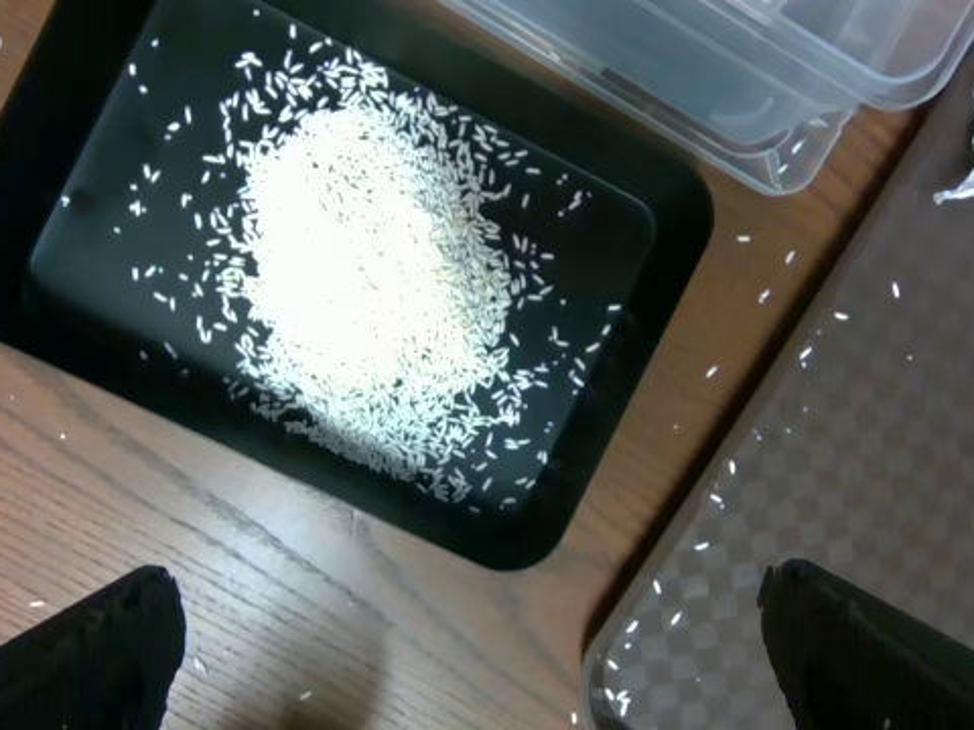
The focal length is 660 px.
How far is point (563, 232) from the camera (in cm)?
30.5
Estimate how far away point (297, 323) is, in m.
0.297
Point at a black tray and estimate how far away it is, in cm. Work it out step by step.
Location: (31, 256)
Edges: (15, 88), (638, 378)
Span in the image = √((638 − 15)² + (378 − 88)²) = 687 px
Real span ≈ 27.9 cm
Distance from the camera = focal length × real span / span in the image = 660 × 27.9 / 687 = 26.8 cm
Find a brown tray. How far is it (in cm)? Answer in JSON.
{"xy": [883, 477], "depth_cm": 32.0}
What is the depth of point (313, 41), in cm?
29.2
